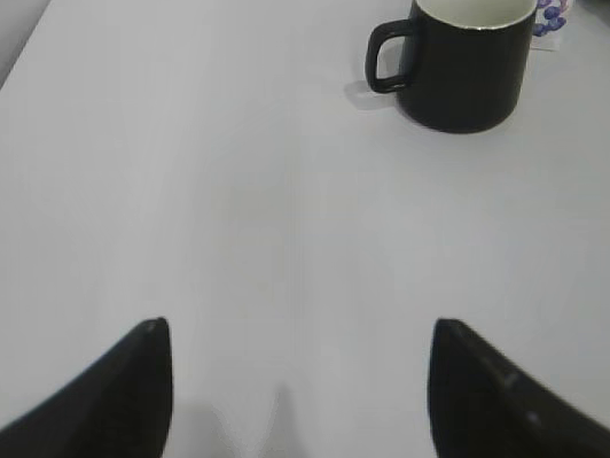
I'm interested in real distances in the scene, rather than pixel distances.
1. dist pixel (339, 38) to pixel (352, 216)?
Estimated: 8.4 in.
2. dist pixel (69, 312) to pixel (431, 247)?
Estimated: 8.6 in.
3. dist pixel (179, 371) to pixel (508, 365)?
Estimated: 9.1 in.
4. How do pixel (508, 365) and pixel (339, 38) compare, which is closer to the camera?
Pixel (508, 365) is closer.
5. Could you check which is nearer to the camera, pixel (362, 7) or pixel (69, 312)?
Going with pixel (69, 312).
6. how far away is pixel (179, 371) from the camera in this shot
I'd say 11.8 in.
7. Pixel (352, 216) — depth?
14.4 in.
